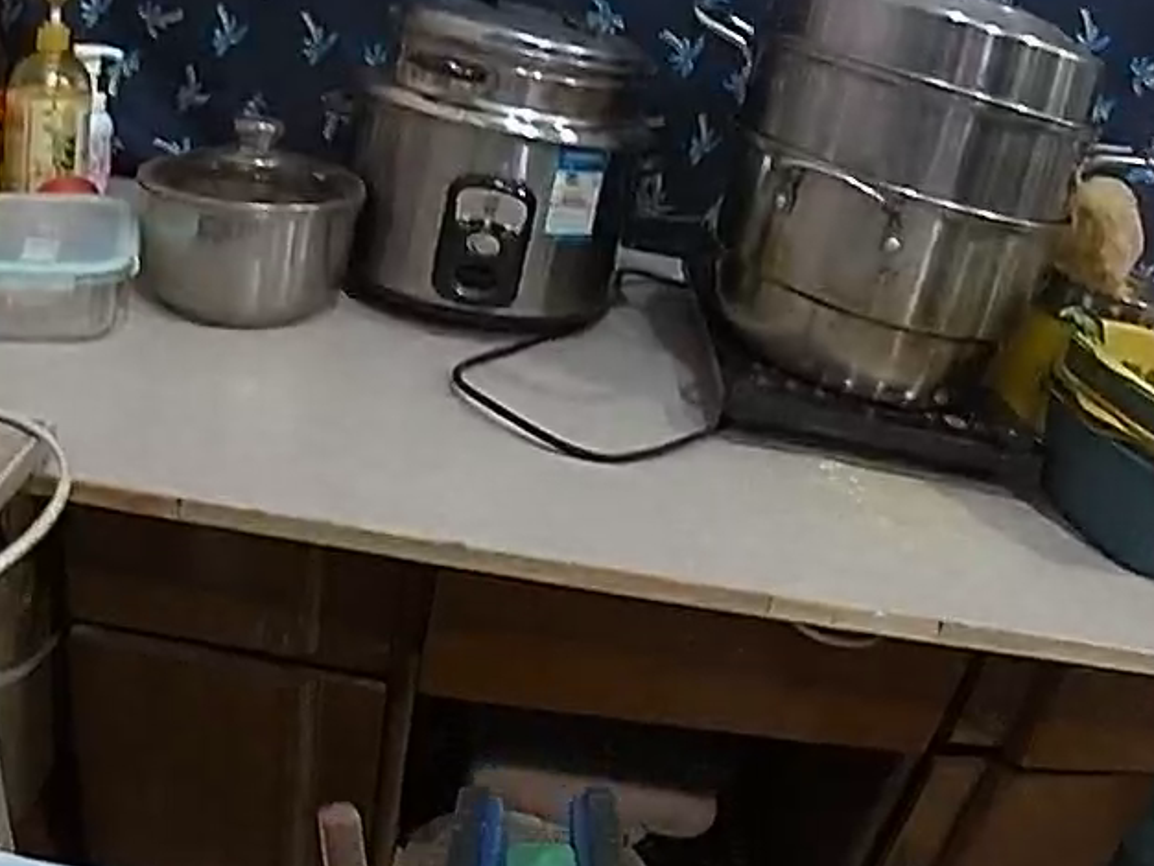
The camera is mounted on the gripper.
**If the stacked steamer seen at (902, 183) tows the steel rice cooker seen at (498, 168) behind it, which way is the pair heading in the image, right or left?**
right

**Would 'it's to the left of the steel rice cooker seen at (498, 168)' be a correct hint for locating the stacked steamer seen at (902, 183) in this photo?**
no

